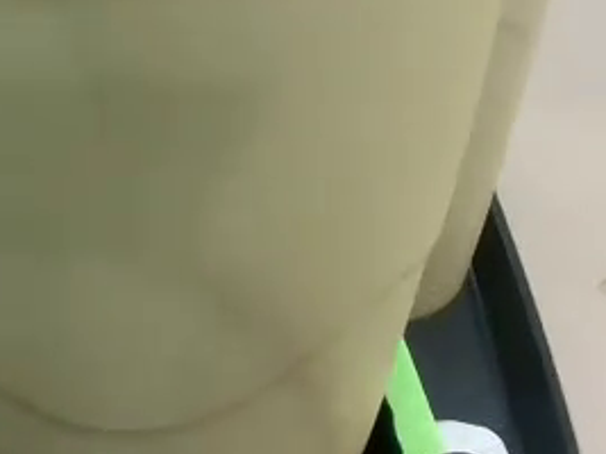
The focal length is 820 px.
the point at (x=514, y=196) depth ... 13.6 in
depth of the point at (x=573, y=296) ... 11.8 in
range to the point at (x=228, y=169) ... 2.4 in
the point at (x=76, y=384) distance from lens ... 3.1 in
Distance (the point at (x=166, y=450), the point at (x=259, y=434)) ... 0.4 in
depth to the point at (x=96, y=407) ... 3.2 in
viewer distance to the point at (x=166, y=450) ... 3.5 in
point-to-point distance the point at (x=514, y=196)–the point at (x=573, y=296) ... 2.4 in
